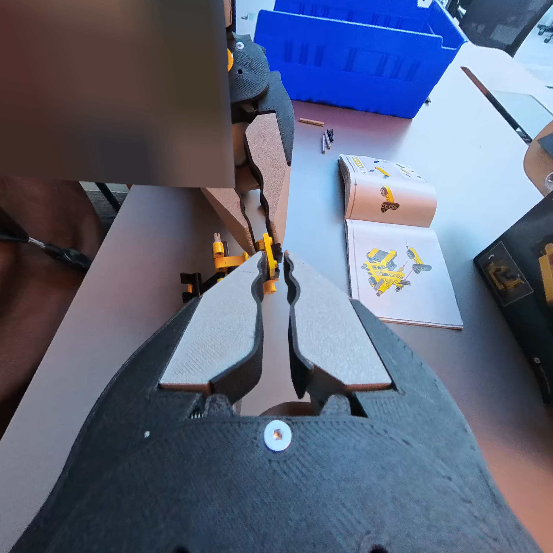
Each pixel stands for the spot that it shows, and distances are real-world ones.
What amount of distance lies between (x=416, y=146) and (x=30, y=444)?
1.726 feet

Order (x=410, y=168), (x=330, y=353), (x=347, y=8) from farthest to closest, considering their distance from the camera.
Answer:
(x=347, y=8), (x=410, y=168), (x=330, y=353)

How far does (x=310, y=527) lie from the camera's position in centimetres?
3.8

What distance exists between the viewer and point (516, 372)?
0.635 ft

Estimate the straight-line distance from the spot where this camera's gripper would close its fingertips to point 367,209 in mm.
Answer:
162

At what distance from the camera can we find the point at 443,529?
0.126ft

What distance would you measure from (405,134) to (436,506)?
0.462 m

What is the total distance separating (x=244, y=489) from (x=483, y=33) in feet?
5.999

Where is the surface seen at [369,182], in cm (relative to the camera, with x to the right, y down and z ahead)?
(10.4, -10.6, 26.1)

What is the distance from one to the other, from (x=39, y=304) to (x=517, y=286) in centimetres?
45.4

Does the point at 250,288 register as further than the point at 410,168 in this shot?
No

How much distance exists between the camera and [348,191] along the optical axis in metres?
0.261

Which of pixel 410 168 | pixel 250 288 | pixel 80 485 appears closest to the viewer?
pixel 80 485

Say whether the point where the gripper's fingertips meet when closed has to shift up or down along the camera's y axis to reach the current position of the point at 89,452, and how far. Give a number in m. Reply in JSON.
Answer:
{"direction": "down", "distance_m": 0.052}

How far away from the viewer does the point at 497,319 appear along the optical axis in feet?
0.714

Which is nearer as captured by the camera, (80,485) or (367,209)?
(80,485)

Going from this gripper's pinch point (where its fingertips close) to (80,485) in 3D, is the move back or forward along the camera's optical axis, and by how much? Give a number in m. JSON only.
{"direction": "back", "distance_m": 0.107}

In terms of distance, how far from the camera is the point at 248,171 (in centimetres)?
20.8

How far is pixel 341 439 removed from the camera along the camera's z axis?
4.9cm

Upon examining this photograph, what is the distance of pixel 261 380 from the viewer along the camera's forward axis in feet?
0.581

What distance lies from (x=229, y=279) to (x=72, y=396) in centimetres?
15.8

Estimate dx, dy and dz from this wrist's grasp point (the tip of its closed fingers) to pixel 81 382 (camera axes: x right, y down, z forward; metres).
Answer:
(-0.141, 0.091, 0.015)

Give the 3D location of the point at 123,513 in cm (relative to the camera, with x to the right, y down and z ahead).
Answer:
(-2.6, 4.0, 4.0)

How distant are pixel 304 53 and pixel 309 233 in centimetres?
29.0

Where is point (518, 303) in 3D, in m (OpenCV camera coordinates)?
(0.213, 0.024, 0.204)

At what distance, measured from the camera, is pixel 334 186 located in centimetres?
29.7
